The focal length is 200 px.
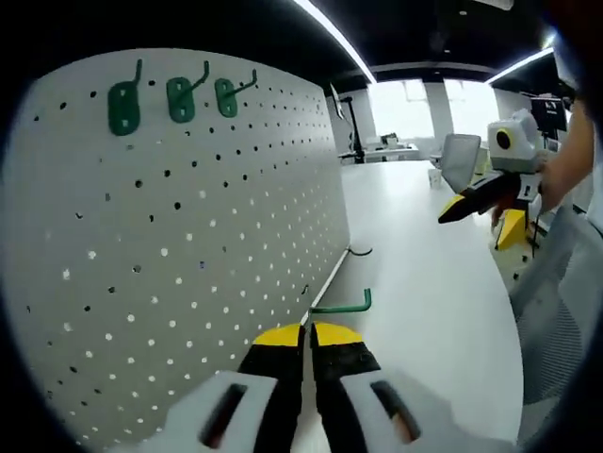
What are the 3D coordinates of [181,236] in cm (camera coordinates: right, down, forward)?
(-9.3, 0.4, 13.1)

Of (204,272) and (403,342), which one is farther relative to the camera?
(403,342)

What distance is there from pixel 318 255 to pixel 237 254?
0.174 meters

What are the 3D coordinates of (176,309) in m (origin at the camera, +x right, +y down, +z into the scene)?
(-0.099, 0.061, 0.124)

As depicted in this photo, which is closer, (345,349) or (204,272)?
(345,349)

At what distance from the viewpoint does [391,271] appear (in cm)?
35.8

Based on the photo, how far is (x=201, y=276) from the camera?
14.6 centimetres

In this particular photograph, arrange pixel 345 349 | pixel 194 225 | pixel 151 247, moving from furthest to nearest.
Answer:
1. pixel 194 225
2. pixel 151 247
3. pixel 345 349

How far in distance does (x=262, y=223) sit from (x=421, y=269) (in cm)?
31.2

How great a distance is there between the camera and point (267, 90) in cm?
20.0

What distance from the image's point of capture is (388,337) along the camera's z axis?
0.231m

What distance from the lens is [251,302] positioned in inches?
7.77

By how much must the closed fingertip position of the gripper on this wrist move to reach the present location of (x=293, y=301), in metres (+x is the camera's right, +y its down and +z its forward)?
(-0.012, 0.049, 0.145)

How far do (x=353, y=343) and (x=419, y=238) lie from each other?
0.447 m

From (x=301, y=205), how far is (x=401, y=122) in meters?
5.451

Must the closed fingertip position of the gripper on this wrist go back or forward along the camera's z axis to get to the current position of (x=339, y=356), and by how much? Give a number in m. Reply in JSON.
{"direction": "back", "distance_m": 0.056}

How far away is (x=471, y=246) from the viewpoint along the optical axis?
340 mm

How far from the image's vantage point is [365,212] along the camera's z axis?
2.162 feet

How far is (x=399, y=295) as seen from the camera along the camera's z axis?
11.61 inches

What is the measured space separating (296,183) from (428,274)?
29.1 centimetres

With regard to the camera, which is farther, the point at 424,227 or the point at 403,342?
the point at 424,227

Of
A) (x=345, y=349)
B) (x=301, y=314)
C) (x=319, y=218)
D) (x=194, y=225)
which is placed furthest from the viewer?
(x=319, y=218)

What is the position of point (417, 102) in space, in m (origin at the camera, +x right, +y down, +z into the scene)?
(2.980, -3.343, 3.784)

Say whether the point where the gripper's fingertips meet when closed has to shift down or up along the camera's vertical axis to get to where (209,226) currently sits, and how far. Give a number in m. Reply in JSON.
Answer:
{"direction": "up", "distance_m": 0.053}

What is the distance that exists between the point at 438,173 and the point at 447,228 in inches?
17.21

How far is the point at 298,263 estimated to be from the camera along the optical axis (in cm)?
27.7

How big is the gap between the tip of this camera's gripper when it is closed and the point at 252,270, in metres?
0.091
